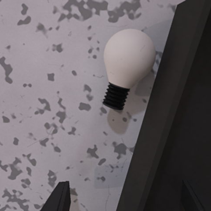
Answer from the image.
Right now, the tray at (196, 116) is 60 millimetres from the gripper tips.
